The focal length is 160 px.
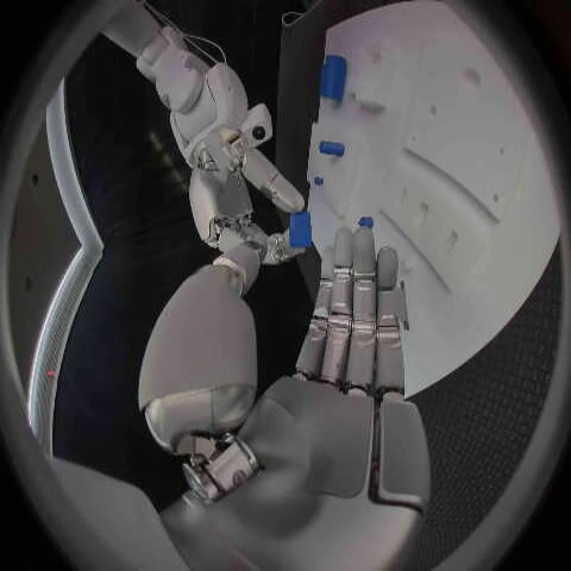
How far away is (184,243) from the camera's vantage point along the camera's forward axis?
108.8 cm

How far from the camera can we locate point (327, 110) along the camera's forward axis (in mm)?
215

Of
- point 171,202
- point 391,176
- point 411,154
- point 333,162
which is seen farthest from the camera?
point 171,202

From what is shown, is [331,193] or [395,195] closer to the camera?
[395,195]

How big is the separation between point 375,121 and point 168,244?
144.3cm

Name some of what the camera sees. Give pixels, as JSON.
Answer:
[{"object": "small blue block", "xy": [299, 230]}]

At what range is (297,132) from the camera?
356 millimetres

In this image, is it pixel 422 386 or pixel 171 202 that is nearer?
pixel 422 386

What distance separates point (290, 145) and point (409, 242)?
43.3 centimetres

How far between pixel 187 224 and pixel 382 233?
4.938ft

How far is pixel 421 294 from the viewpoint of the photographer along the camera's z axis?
0.134 m

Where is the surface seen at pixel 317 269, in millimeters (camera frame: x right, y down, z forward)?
(70, -34, 396)

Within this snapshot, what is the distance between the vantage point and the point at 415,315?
14.4 cm

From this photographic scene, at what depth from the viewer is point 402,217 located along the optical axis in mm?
138

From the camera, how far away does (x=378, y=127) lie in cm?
13.7

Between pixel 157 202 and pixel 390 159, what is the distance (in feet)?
5.495

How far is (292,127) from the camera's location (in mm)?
387

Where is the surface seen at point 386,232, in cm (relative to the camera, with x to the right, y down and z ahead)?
(11.8, -5.3, 17.0)
